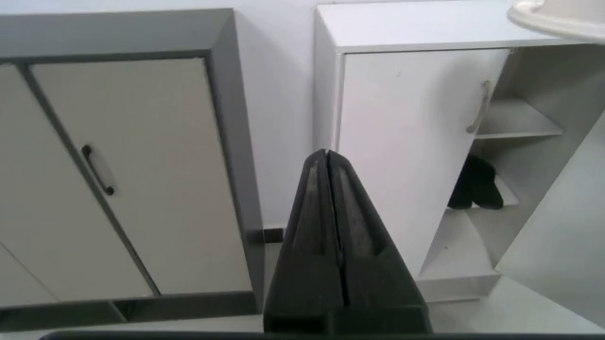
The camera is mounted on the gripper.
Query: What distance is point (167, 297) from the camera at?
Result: 75 centimetres
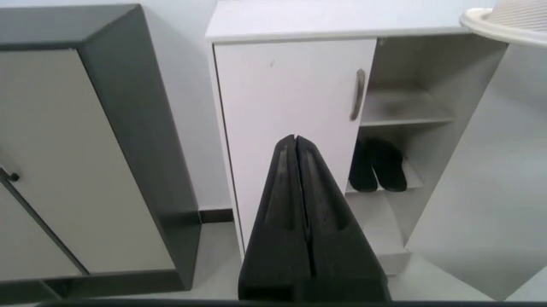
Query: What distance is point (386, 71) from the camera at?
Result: 70 centimetres
